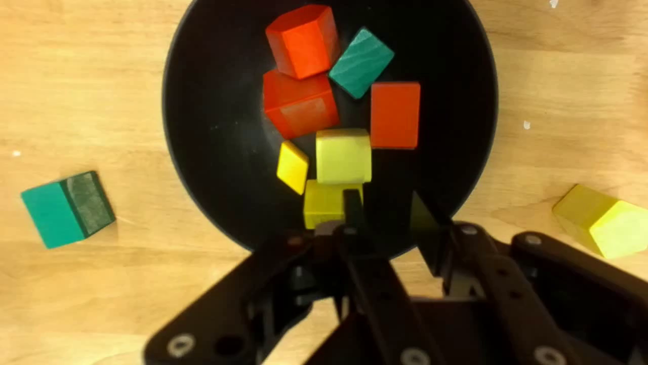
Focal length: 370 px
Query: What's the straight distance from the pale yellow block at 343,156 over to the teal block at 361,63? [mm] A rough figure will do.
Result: ~55 mm
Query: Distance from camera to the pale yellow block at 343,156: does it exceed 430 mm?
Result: no
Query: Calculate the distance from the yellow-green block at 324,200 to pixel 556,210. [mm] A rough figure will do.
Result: ~174 mm
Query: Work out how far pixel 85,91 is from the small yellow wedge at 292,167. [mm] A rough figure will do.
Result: ~151 mm
